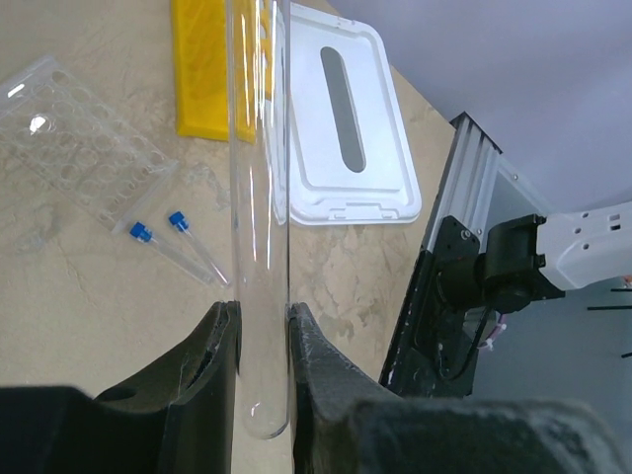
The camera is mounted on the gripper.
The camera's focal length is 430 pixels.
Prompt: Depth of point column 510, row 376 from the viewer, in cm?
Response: 58.7

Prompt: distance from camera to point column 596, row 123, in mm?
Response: 630

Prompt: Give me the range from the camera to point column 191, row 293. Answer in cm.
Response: 37.2

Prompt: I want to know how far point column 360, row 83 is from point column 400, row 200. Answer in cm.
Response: 16.3

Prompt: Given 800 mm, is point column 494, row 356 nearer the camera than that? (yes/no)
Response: Yes.

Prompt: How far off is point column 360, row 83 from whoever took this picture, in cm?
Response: 56.1

